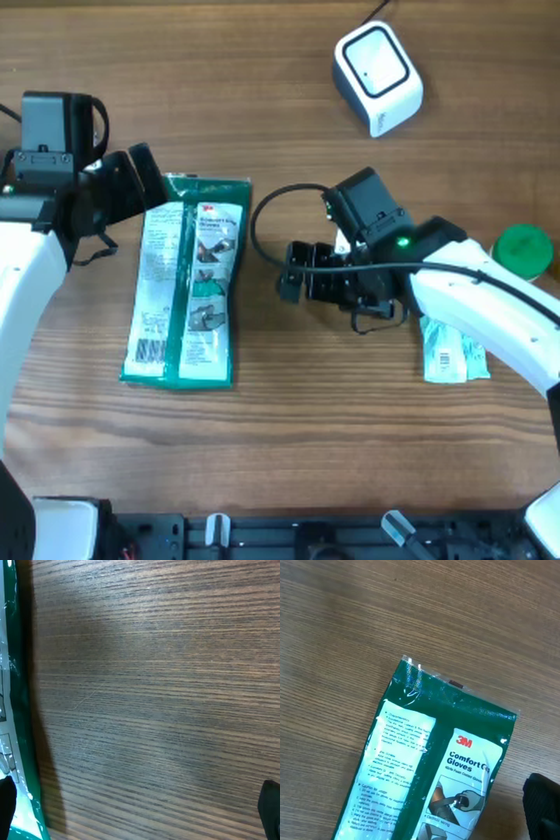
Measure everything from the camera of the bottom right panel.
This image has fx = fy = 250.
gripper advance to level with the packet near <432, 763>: 0.115 m
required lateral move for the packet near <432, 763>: right
